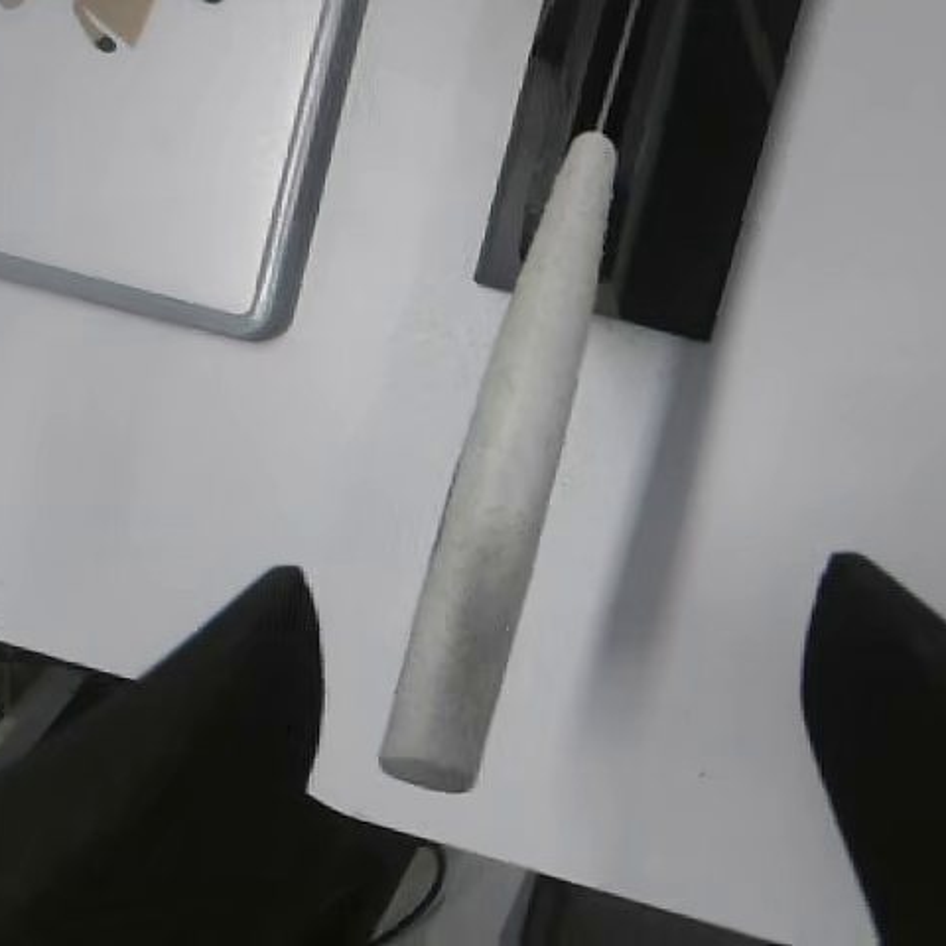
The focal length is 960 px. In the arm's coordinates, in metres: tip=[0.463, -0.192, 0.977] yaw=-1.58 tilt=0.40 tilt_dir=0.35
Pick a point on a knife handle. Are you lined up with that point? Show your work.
Knife handle: at (503, 454)
Going straight down, the gripper lands at: (641, 481)
Gap right in the image ~ -0.017 m
Gap up in the image ~ 0.020 m
Image right, in the arm's axes = (cos(yaw), sin(yaw)) = (cos(-1.58), sin(-1.58)) = (-0.009, -1.000)
Image up, in the arm's axes = (-sin(yaw), cos(yaw)) = (1.000, -0.009)
Move = gap right * image right + gap up * image up = -0.017 * (-0.009, -1.000) + 0.020 * (1.000, -0.009) = (0.020, 0.017) m
Goal = tip + move = (0.463, -0.192) + (0.020, 0.017) = (0.483, -0.175) m
Distance to move = sqrt(0.020**2 + 0.017**2) = 0.026 m
Lined up (within 0.02 m)? 0.026 >= 0.02, so no
